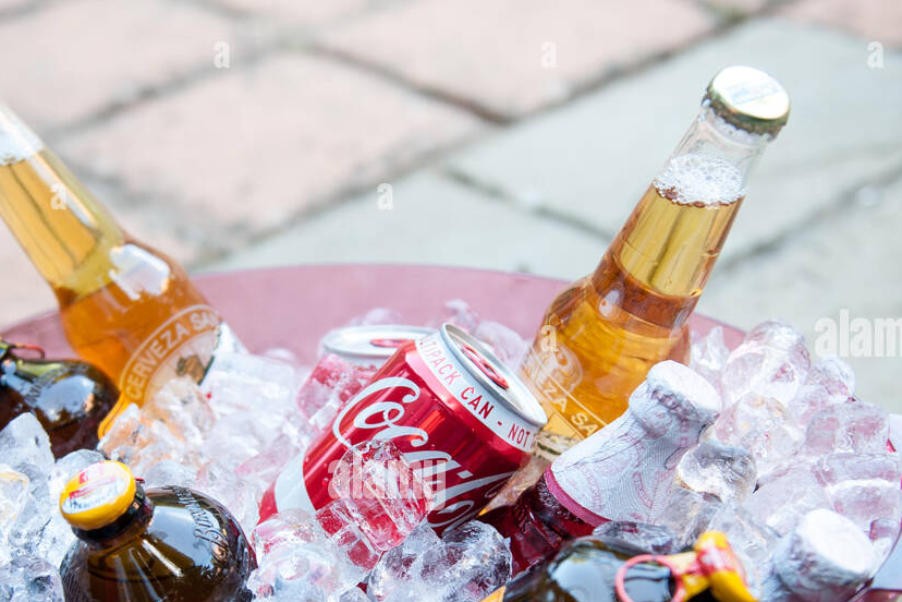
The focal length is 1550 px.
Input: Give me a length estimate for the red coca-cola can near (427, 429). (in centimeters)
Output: 10.9 centimeters.
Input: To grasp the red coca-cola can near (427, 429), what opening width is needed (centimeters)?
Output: 6.9 centimeters.
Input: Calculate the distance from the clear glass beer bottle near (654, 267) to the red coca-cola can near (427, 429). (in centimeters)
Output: 12.3 centimeters.
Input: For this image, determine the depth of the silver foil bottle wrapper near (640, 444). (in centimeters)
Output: 55.9 centimeters.
